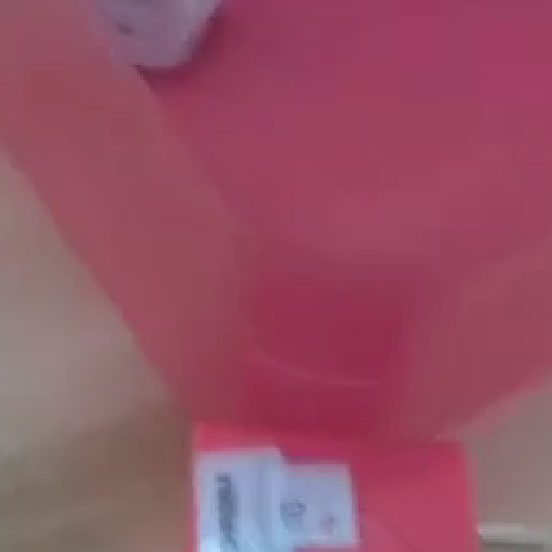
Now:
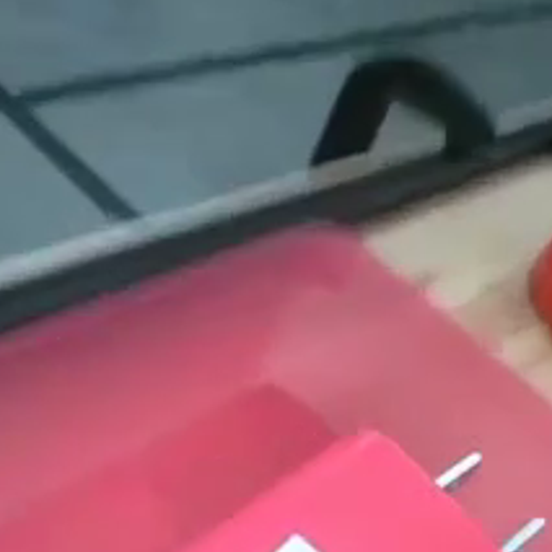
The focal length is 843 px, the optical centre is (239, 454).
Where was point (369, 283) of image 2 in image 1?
out of view
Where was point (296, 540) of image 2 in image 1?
moved
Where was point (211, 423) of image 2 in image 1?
out of view
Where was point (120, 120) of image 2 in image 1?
out of view
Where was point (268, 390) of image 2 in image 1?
out of view
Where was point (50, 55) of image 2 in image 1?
out of view
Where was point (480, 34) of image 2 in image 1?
out of view
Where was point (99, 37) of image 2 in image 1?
out of view
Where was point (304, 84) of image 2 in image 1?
out of view
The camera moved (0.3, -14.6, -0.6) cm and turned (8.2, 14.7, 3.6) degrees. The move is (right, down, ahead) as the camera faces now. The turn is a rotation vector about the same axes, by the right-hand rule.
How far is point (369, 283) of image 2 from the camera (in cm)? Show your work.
Match in image 1: out of view, so can't triangulate
Estimated depth ~ 31.5 cm
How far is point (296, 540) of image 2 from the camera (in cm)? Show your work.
Match in image 1: it moved, so can't triangulate
Estimated depth ~ 8.6 cm
